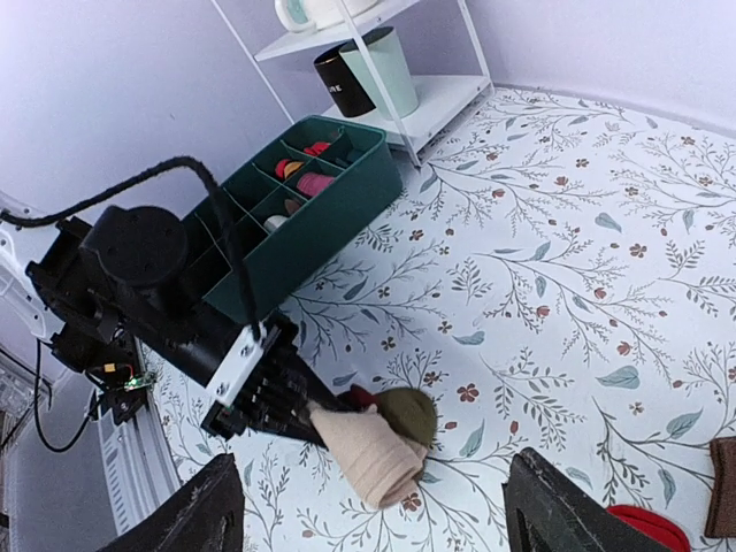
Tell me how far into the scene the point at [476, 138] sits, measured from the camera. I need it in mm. 511 mm
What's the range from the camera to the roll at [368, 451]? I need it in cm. 24.3 cm
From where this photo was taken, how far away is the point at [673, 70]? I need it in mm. 341 mm
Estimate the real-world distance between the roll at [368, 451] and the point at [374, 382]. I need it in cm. 10.1 cm
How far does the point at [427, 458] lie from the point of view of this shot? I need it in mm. 275 mm
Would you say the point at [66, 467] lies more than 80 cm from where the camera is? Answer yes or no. no
